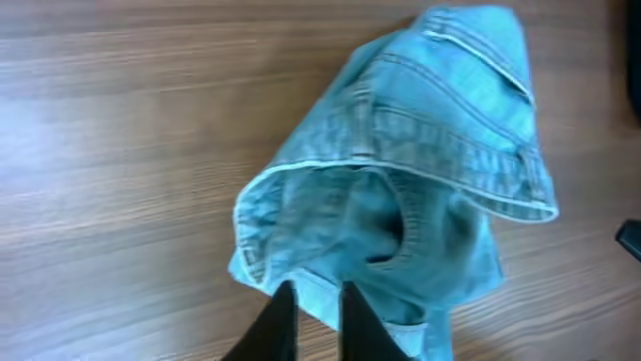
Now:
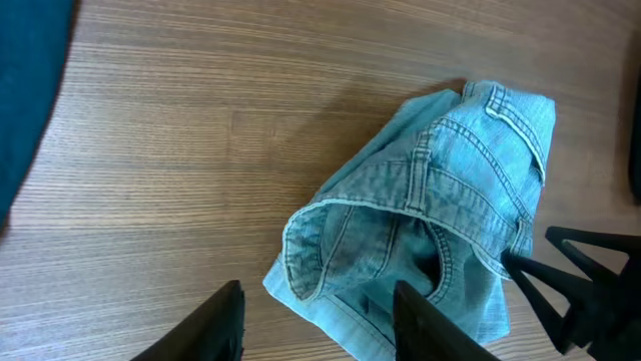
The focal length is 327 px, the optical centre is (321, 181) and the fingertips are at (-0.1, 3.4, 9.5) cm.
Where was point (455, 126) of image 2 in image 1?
[394, 59]
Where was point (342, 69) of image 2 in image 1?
[272, 26]
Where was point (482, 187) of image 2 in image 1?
[443, 119]
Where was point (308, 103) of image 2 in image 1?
[240, 71]
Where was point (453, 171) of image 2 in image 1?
[402, 107]
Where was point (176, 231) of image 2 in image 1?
[124, 229]
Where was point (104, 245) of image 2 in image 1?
[50, 255]
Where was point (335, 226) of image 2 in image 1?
[291, 198]
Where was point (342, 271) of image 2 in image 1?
[288, 245]
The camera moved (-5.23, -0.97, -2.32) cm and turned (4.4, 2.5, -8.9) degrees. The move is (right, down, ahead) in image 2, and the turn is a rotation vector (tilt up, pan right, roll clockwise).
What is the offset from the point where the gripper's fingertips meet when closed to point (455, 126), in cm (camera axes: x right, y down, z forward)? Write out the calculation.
In image 1: (394, 59)
Lens distortion: small
Corrected for the turn = (394, 59) rotated by (-4.4, -2.5, 8.9) degrees = (393, 99)
Disparity in x = 393 - 455 = -62 px
Pixels from centre = 393 - 321 = 72 px
Depth = (focal length * move right - pixels from centre * move ahead) / disparity = (327 * (-5.23) - 72 * (-2.32)) / (-62) = (-1710.21 - (-167.04)) / (-62) = -1543.17 / (-62) = 24.9 cm
Right of the camera = (x - centre x) * depth / focal length = (455 - 321) * 24.9 / 327 = 10.2 cm
Down from the camera = (y - centre y) * depth / focal length = (126 - 181) * 24.9 / 327 = -4.2 cm
From the fingertips = (right, down, depth) - fingertips = (10.2, -4.2, 24.9) - (-0.1, 3.4, 9.5) = (10.3, -7.6, 15.4) cm
Would the fingertips close on that exact spot? no
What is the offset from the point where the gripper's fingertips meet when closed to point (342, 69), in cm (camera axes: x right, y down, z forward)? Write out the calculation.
In image 1: (272, 26)
Lens distortion: small
Corrected for the turn = (272, 26) rotated by (-4.4, -2.5, 8.9) degrees = (281, 48)
Disparity in x = 281 - 342 = -61 px
Pixels from centre = 281 - 321 = -40 px
Depth = (focal length * move right - pixels from centre * move ahead) / disparity = (327 * (-5.23) - (-40) * (-2.32)) / (-61) = (-1710.21 - 92.8) / (-61) = -1803.01 / (-61) = 29.6 cm
Right of the camera = (x - centre x) * depth / focal length = (342 - 321) * 29.6 / 327 = 1.9 cm
Down from the camera = (y - centre y) * depth / focal length = (69 - 181) * 29.6 / 327 = -10.1 cm
From the fingertips = (right, down, depth) - fingertips = (1.9, -10.1, 29.6) - (-0.1, 3.4, 9.5) = (2.0, -13.5, 20.1) cm
Would the fingertips close on that exact spot? no
